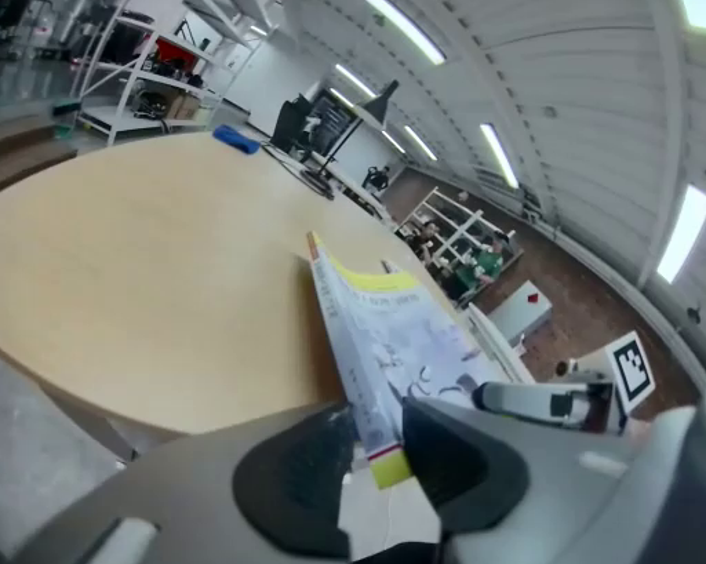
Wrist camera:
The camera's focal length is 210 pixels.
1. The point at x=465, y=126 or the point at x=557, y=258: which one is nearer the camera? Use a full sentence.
Between the point at x=465, y=126 and the point at x=557, y=258, the lens is nearest to the point at x=557, y=258.
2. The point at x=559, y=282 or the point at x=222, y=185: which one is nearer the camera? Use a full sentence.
Between the point at x=559, y=282 and the point at x=222, y=185, the lens is nearest to the point at x=222, y=185.
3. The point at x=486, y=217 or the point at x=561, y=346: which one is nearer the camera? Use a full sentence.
Between the point at x=486, y=217 and the point at x=561, y=346, the lens is nearest to the point at x=561, y=346.
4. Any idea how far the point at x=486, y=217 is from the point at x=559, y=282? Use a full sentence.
A string stretched from the point at x=486, y=217 to the point at x=559, y=282 would measure 2.31 m.
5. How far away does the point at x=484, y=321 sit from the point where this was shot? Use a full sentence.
The range from the camera to the point at x=484, y=321 is 1.42 m.
